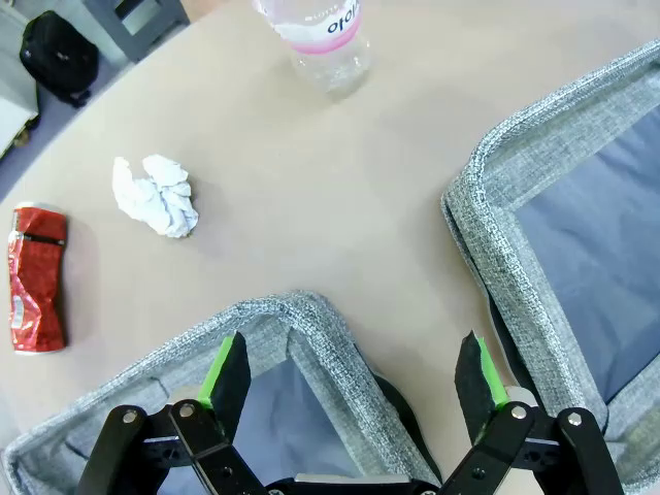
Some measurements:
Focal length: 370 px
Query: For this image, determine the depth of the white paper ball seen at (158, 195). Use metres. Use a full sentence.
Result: The white paper ball seen at (158, 195) appears at a camera distance of 0.23 m.
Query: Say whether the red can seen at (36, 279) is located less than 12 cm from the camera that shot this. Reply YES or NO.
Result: NO
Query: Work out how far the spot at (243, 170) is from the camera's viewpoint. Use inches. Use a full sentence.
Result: The camera sees the spot at (243, 170) at a depth of 10 in.
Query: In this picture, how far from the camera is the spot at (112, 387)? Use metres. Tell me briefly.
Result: The spot at (112, 387) is at a depth of 0.17 m.
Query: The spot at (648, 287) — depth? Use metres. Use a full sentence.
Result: In camera coordinates, the spot at (648, 287) has a depth of 0.20 m.
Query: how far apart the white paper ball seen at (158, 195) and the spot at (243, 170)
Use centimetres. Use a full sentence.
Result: distance from the white paper ball seen at (158, 195) to the spot at (243, 170) is roughly 6 cm
